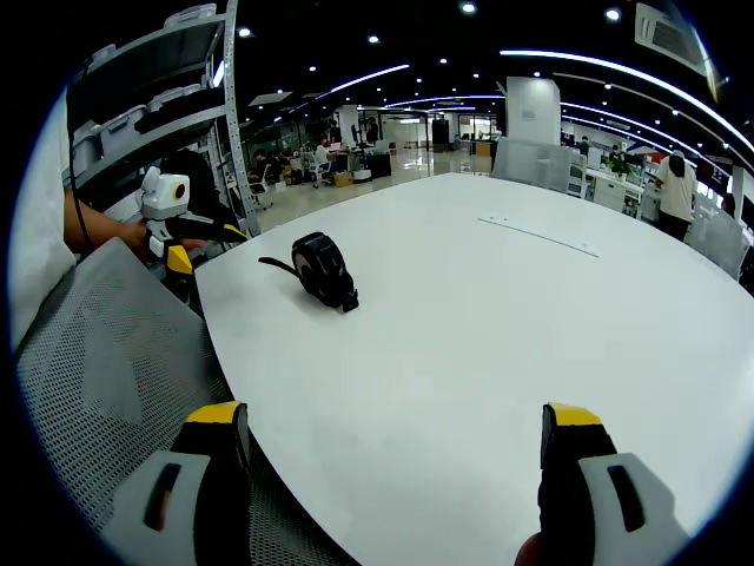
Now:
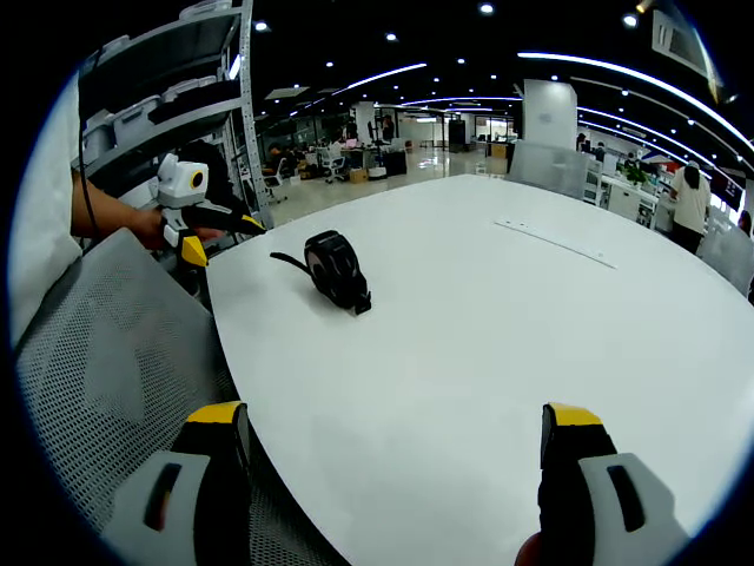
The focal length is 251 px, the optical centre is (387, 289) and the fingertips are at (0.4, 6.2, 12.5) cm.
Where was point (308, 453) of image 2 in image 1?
[307, 453]
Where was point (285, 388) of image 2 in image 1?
[280, 388]
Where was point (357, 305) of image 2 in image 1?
[344, 303]
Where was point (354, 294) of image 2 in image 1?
[341, 292]
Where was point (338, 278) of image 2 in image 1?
[325, 278]
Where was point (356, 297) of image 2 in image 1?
[343, 296]
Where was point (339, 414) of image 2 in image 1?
[334, 411]
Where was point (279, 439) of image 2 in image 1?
[278, 440]
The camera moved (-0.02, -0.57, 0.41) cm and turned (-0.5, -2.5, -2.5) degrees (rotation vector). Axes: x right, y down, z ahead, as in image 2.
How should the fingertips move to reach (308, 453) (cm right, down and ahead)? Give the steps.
Same point in image 1: (307, 453)
Lens distortion: too large to triangulate
Estimated depth: about 16.3 cm
Right of the camera: about -6.4 cm
Down from the camera: about 13.2 cm
From the fingertips = (right, down, depth) - fingertips = (-6.4, 13.2, 16.3) - (0.4, 6.2, 12.5) = (-6.8, 7.0, 3.8) cm
Between the fingers? no
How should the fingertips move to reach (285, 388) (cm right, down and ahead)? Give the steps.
Same point in image 1: (280, 388)
Lens distortion: too large to triangulate
Estimated depth: about 21.8 cm
Right of the camera: about -9.9 cm
Down from the camera: about 9.7 cm
From the fingertips = (right, down, depth) - fingertips = (-9.9, 9.7, 21.8) - (0.4, 6.2, 12.5) = (-10.3, 3.5, 9.3) cm
Between the fingers? no
